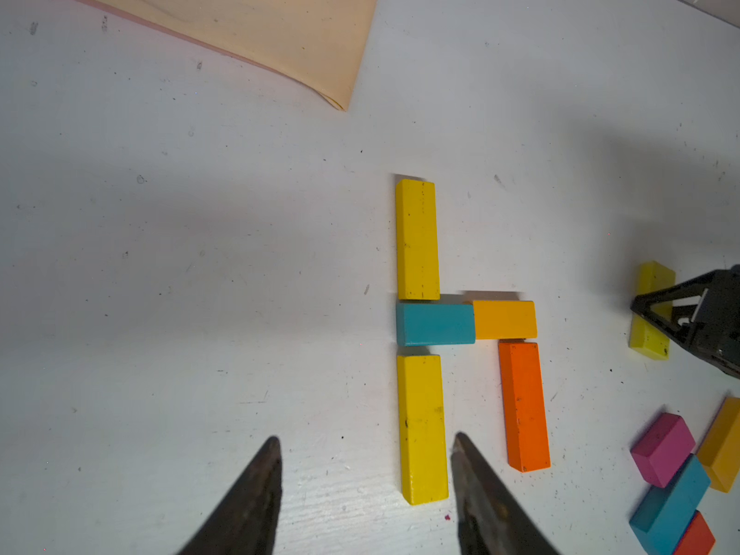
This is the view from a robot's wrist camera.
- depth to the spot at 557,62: 14 in
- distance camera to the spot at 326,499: 8 in
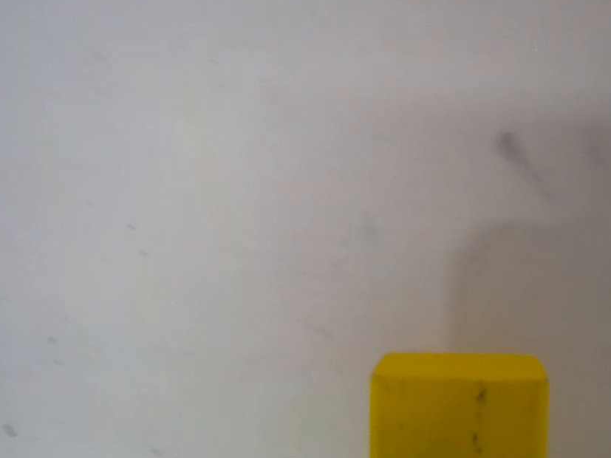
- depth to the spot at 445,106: 4 in
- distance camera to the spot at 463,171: 4 in
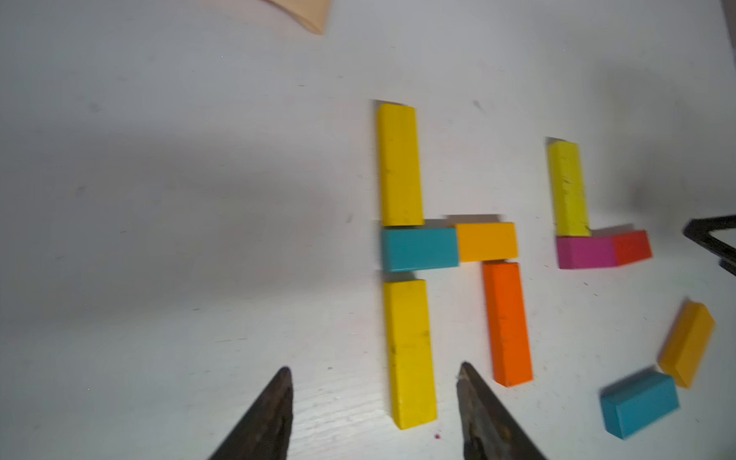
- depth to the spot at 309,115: 8 in
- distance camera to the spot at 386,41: 9 in
